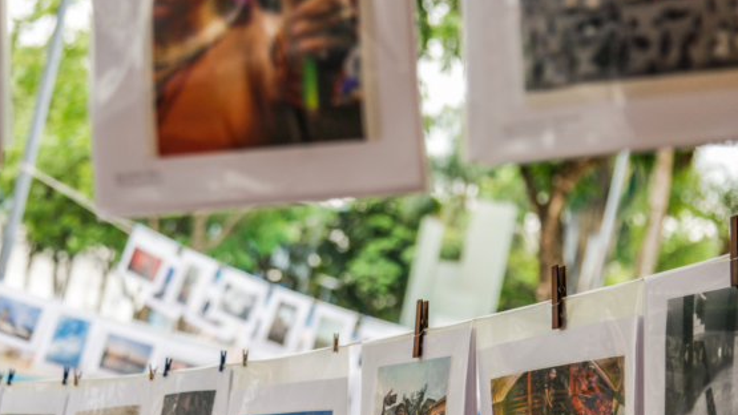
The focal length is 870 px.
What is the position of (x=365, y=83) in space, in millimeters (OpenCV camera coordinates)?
(-5, -151, 1059)

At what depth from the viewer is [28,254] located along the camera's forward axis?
21323 mm

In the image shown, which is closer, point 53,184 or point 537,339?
point 537,339

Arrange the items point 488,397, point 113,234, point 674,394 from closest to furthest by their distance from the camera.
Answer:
point 674,394 → point 488,397 → point 113,234

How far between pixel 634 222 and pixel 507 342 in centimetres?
1906

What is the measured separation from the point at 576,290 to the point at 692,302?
11871 millimetres

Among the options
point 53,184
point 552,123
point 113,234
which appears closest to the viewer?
point 552,123

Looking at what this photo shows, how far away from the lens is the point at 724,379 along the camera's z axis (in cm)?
151

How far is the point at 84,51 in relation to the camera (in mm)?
14077

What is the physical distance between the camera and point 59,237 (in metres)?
17.2

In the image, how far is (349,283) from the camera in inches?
1034

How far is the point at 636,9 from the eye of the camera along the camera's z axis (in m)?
0.98

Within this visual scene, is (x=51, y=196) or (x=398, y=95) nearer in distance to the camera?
(x=398, y=95)

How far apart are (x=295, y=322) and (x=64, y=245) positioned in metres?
9.43

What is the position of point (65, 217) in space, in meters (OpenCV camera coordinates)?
(-5.68, 0.19, 16.11)

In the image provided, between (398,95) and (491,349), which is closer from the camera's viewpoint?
(398,95)

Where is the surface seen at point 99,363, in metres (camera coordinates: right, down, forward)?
(-2.12, 1.23, 6.79)

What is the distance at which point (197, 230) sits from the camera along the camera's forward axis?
17415mm

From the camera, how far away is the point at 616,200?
9.86 m

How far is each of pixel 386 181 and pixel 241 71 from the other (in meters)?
0.23

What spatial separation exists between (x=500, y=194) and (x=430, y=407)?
72.0ft

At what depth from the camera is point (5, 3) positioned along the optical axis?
3.82 ft

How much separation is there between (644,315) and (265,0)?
992mm
